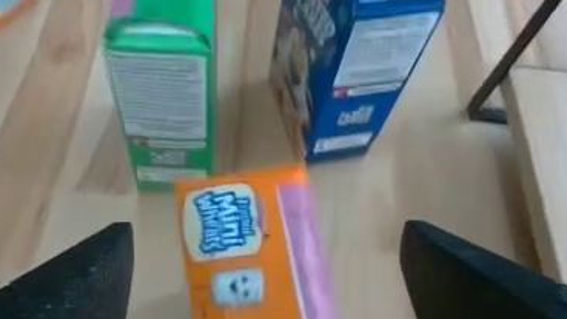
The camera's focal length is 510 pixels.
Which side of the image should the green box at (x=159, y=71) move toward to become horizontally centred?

Right.

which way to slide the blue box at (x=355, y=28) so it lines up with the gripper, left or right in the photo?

Left.

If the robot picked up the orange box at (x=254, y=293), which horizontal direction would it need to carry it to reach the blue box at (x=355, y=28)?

Right.

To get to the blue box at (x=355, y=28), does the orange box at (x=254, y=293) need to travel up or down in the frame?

Up.

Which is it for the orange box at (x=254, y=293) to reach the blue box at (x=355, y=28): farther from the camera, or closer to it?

Farther.

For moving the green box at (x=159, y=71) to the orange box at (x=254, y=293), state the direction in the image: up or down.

Down.

